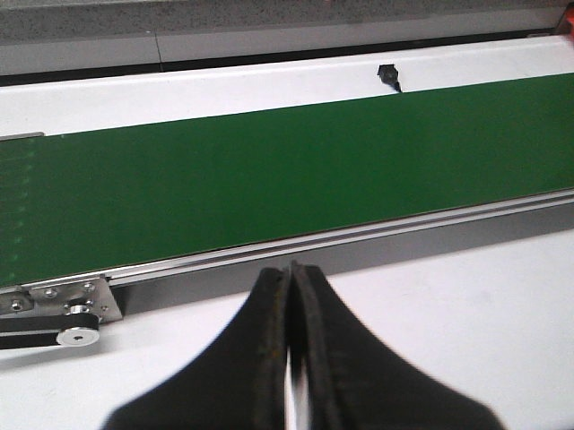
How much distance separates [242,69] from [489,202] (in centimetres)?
36.0

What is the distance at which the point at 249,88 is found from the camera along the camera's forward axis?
56.1cm

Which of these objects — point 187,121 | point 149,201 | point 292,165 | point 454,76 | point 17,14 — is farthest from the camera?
point 454,76

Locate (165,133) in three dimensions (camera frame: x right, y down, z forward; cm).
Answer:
(-11.1, -5.6, 39.9)

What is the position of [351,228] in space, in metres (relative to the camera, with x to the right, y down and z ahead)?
(0.049, 0.026, 0.343)

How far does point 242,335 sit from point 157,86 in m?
0.522

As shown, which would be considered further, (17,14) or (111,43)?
(111,43)

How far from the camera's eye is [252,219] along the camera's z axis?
342mm

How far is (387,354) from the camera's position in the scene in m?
0.076

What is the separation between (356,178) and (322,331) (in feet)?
0.975

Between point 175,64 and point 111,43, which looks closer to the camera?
point 111,43

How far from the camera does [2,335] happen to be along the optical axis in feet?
0.968

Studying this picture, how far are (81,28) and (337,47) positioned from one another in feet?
1.060

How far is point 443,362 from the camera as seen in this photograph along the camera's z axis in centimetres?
34.7

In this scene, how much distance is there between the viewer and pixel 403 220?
1.152 ft

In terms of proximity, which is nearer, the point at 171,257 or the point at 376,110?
the point at 171,257

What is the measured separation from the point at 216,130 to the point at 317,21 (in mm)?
246

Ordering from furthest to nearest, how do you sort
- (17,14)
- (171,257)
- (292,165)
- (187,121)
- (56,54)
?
(56,54)
(17,14)
(187,121)
(292,165)
(171,257)

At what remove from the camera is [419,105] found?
440mm

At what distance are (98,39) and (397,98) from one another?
35.4cm

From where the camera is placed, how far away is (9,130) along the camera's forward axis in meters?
0.492

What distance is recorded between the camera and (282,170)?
1.236 feet

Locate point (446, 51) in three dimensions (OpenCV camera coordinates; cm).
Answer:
(22.7, -20.6, 63.6)
